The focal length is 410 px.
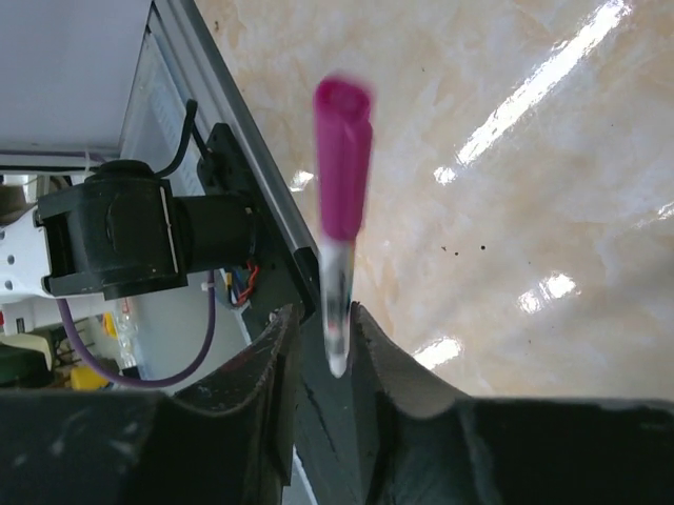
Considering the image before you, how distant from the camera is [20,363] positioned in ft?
13.443

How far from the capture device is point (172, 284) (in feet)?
0.936

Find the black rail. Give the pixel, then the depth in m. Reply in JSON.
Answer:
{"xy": [263, 210], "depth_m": 0.337}

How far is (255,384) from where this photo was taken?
0.080 meters

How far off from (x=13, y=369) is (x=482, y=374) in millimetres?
5164

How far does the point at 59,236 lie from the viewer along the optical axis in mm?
269

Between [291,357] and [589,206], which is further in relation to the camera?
[589,206]

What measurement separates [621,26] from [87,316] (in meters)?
0.780

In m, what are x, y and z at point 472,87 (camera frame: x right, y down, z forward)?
(0.066, -0.082, 0.201)

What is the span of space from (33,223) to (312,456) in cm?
26.9

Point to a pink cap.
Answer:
[342, 179]

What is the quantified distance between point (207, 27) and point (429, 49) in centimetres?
25.9

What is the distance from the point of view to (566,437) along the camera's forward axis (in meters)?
0.037

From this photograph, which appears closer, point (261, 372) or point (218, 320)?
point (261, 372)

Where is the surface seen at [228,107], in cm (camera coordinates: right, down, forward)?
(-9.8, -13.3, 36.9)

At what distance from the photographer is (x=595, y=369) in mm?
177

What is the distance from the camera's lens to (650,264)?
157mm

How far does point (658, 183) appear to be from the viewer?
15.2 cm

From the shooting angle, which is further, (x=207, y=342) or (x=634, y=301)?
(x=207, y=342)
